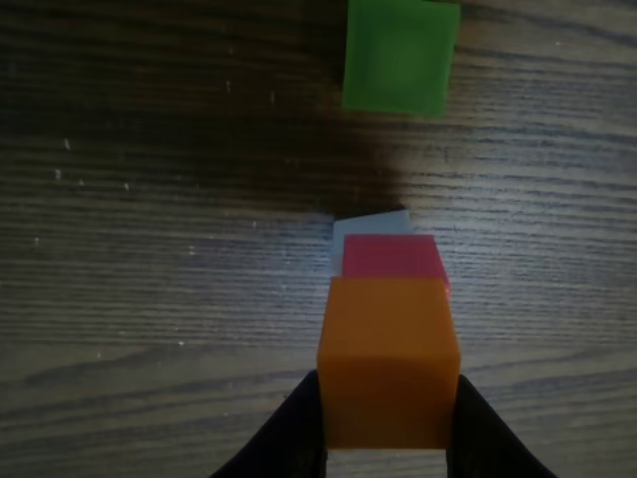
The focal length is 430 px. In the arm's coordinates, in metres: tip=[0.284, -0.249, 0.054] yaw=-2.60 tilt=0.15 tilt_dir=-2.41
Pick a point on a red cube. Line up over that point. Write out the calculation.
Red cube: pixel (393, 256)
Where the gripper would land: (381, 399)
Gap right in the image ≈ 0.006 m
Gap up in the image ≈ 0.021 m
Image right, in the arm's axes = (cos(yaw), sin(yaw)) = (cos(-2.60), sin(-2.60)) = (-0.857, -0.516)
Image up, in the arm's axes = (-sin(yaw), cos(yaw)) = (0.516, -0.857)
Move = gap right × image right + gap up × image up = 0.006 × (-0.857, -0.516) + 0.021 × (0.516, -0.857) = (0.006, -0.021) m
New position = tip + move = (0.284, -0.249) + (0.006, -0.021) = (0.290, -0.270) m
Length of the move = √(0.006² + (-0.021)²) = 0.022 m
Lined up already (within 0.02 m)? 0.022 ≥ 0.02, so no
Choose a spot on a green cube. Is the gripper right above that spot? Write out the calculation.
Green cube: pixel (400, 55)
Where the gripper would land: (381, 399)
Gap right in the image ≈ 0.008 m
Gap up in the image ≈ 0.070 m
Image right, in the arm's axes = (cos(yaw), sin(yaw)) = (cos(-2.60), sin(-2.60)) = (-0.857, -0.516)
Image up, in the arm's axes = (-sin(yaw), cos(yaw)) = (0.516, -0.857)
Move = gap right × image right + gap up × image up = 0.008 × (-0.857, -0.516) + 0.070 × (0.516, -0.857) = (0.029, -0.064) m
New position = tip + move = (0.284, -0.249) + (0.029, -0.064) = (0.313, -0.313) m
Length of the move = √(0.029² + (-0.064)²) = 0.070 m
Lined up (within 0.02 m)? 0.070 ≥ 0.02, so no
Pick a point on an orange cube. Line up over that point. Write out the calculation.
Orange cube: pixel (388, 351)
Where the gripper would land: (381, 399)
Gap right in the image ≈ 0.001 m
Gap up in the image ≈ 0.021 m
Image right, in the arm's axes = (cos(yaw), sin(yaw)) = (cos(-2.60), sin(-2.60)) = (-0.857, -0.516)
Image up, in the arm's axes = (-sin(yaw), cos(yaw)) = (0.516, -0.857)
Move = gap right × image right + gap up × image up = 0.001 × (-0.857, -0.516) + 0.021 × (0.516, -0.857) = (0.010, -0.019) m
New position = tip + move = (0.284, -0.249) + (0.010, -0.019) = (0.294, -0.268) m
Length of the move = √(0.010² + (-0.019)²) = 0.021 m
Lined up already (within 0.02 m)? 0.021 ≥ 0.02, so no
